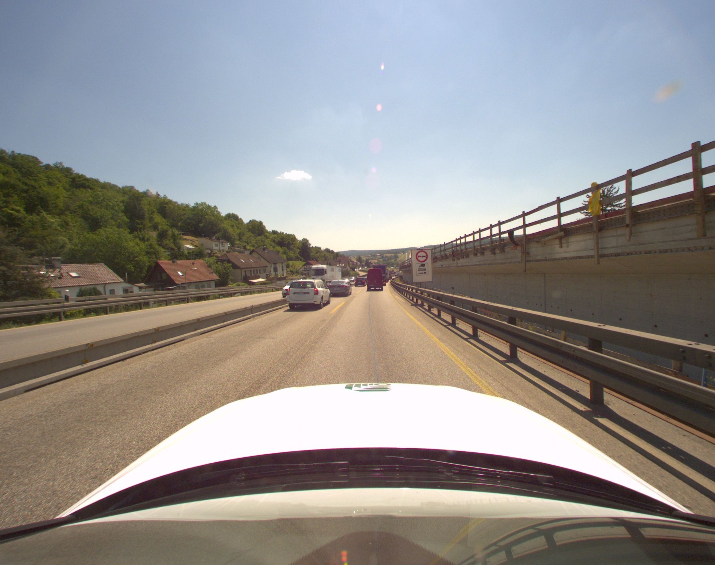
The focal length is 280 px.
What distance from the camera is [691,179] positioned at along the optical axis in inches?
231

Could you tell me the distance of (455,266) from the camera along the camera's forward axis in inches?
928

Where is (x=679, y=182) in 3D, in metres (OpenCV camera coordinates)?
(7.45, -2.28, 6.28)

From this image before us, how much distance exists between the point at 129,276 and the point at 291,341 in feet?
209

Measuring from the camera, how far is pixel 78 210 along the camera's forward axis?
71.5 metres

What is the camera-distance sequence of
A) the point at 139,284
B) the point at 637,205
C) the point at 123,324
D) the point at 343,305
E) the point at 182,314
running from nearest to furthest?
the point at 637,205, the point at 123,324, the point at 182,314, the point at 343,305, the point at 139,284

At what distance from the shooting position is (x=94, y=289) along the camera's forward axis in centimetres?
3540

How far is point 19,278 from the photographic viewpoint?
28.3 meters

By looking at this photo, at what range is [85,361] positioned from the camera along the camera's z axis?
4951 millimetres

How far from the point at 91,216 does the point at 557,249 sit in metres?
89.1

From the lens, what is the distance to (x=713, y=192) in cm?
566

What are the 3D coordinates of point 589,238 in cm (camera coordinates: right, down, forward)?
(768, -142, 911)

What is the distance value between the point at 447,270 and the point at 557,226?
57.9 feet

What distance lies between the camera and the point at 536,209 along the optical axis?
11.6 meters

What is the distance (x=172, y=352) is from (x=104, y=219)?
279 ft

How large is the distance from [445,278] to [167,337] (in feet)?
91.5

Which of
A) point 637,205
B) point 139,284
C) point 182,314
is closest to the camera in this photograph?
point 637,205

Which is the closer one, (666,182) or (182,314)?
(666,182)

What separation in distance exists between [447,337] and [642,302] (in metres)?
6.54

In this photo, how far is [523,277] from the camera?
49.2ft

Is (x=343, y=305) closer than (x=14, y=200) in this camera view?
Yes

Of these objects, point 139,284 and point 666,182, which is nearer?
point 666,182

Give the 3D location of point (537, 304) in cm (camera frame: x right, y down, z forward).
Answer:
(897, 105, 1386)
